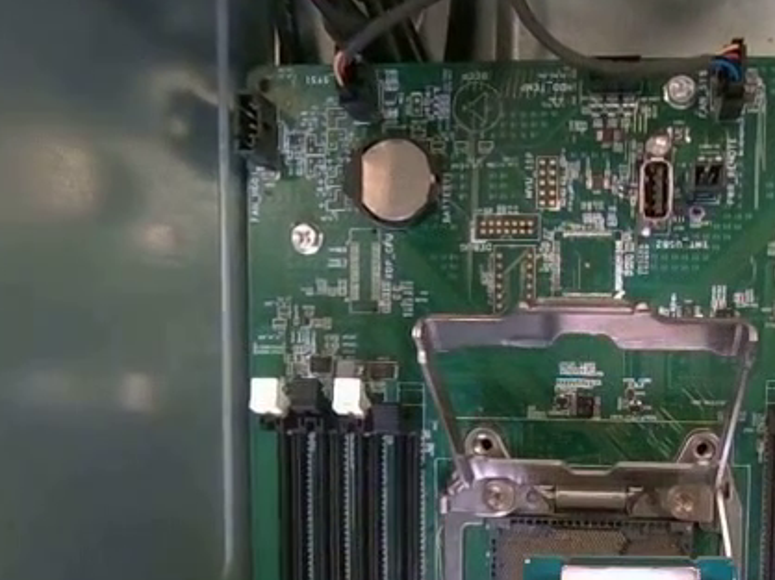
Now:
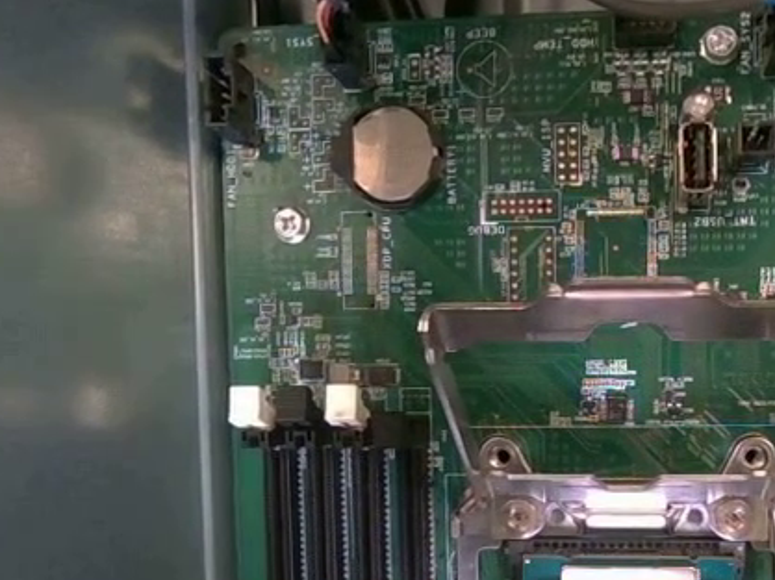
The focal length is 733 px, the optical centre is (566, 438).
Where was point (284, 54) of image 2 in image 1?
[304, 90]
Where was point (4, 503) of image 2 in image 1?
[71, 469]
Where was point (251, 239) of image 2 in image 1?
[271, 250]
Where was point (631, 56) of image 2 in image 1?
[604, 100]
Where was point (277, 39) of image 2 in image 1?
[297, 77]
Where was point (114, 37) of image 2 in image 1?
[162, 81]
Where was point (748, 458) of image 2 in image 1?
[698, 450]
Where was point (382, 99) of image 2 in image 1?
[388, 131]
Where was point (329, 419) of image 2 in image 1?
[335, 408]
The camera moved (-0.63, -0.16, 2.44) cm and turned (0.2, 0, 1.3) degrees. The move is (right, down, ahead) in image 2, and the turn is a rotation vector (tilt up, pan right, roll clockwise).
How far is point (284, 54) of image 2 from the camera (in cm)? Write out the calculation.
Same point in image 1: (304, 90)
Lens distortion: small
Corrected for the turn = (304, 90) rotated by (-0.2, 0, -1.3) degrees = (297, 99)
Shift in y = 99 − 54 = 45 px
Pixels from centre = 99 − 438 = -339 px
Depth = (focal length × move down − pixels from centre × move ahead) / shift = (733 × (-0.16) − (-339) × 2.44) / 45 = (-117.28 − (-827.16)) / 45 = 709.88 / 45 = 15.8 cm
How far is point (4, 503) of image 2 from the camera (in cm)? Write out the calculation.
Same point in image 1: (71, 469)
Lens distortion: too large to triangulate
Depth by eye ≈ 10.9 cm
